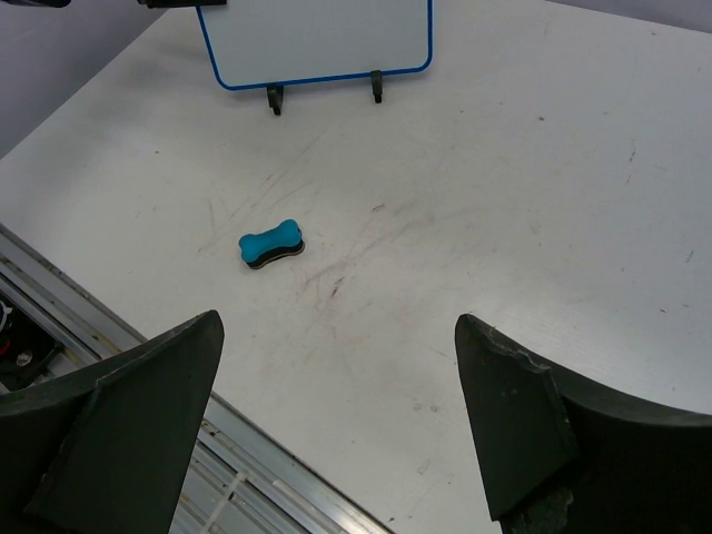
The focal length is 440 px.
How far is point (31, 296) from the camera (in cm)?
56.3
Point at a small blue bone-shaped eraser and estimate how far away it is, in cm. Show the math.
Position in the image: (280, 241)
Edge pixels: (241, 255), (300, 234)
Size in the image = sqrt((300 - 241)**2 + (255 - 234)**2) = 63 px
True size ~ 7.1 cm
Depth = focal length * true size / size in the image = 440 * 7.1 / 63 = 49.6 cm
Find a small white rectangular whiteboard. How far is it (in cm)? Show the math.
Position in the image: (263, 43)
Edge pixels: (207, 45), (432, 45)
Size in the image = 432 - 207 = 225 px
True size ~ 30.1 cm
Depth = focal length * true size / size in the image = 440 * 30.1 / 225 = 58.9 cm
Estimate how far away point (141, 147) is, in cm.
64.6
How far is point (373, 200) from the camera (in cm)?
52.6
